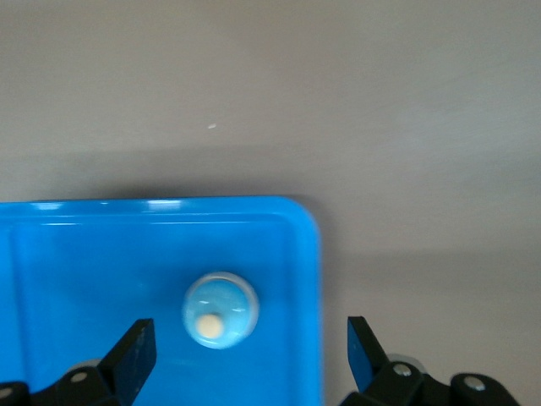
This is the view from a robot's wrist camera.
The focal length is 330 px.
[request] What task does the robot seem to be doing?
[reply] Possibly picking up or placing an item
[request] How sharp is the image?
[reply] Somewhat soft and slightly blurry
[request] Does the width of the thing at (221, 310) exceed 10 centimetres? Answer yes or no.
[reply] No
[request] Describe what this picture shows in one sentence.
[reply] A blue tray holding a round, light blue object with a pale knob sits on a plain greyish surface, with two black gripper fingers at the bottom of the view.
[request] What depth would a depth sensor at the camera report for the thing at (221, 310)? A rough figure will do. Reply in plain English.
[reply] 27 centimetres.
